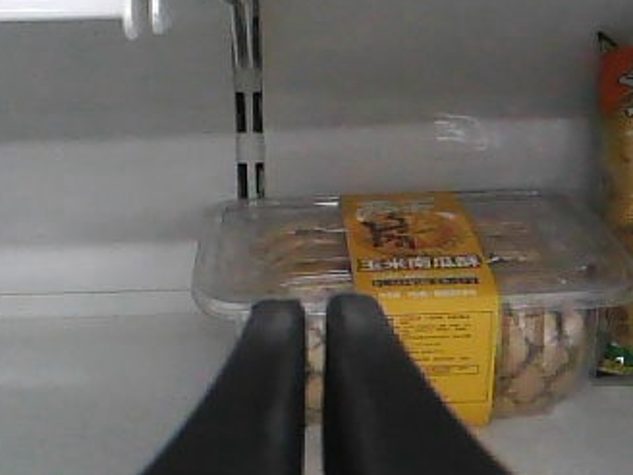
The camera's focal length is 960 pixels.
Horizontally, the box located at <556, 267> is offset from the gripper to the right.
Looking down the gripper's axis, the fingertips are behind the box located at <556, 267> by 34.6 cm.
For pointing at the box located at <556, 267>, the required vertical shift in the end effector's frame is down.
